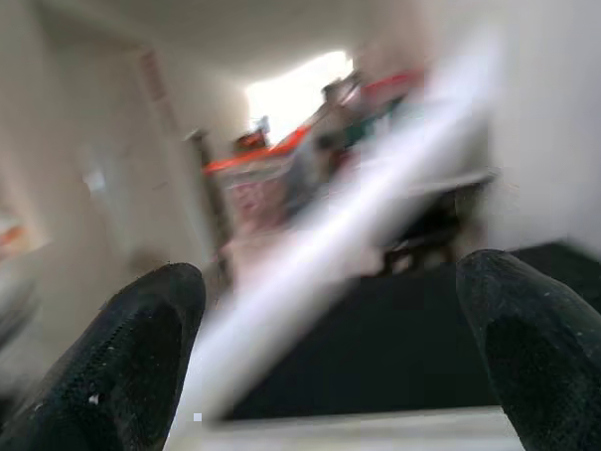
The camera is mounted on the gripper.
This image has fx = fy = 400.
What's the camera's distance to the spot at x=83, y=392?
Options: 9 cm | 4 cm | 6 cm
6 cm
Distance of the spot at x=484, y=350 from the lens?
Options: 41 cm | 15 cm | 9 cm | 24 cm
9 cm
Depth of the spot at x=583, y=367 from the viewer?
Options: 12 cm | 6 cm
6 cm
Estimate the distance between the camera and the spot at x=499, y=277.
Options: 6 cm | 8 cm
8 cm
